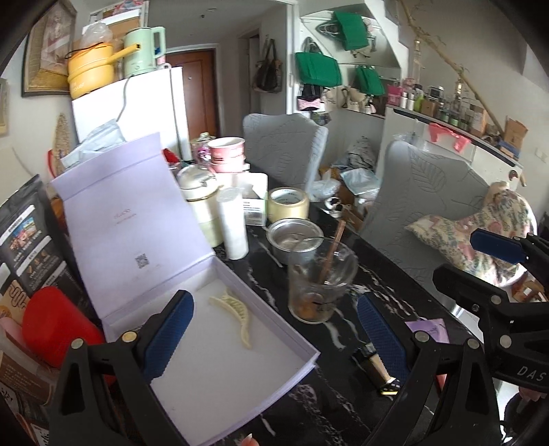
the depth at the surface at (329, 356)? In inches, please.
9.9
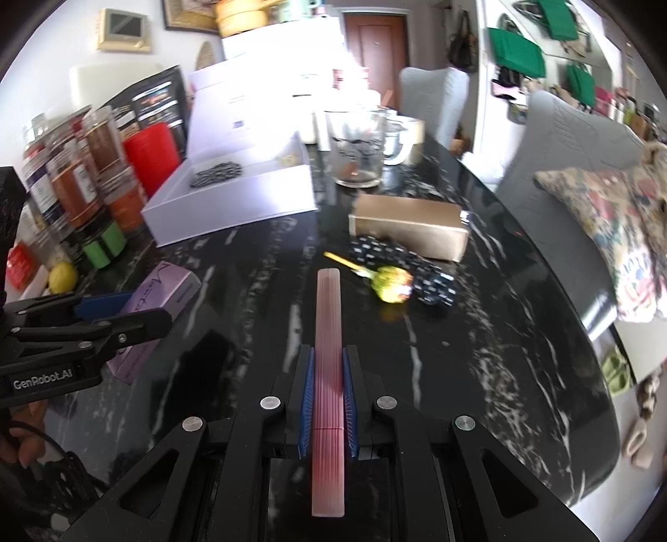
the depth at the surface at (284, 184)? In inches, please.
10.8
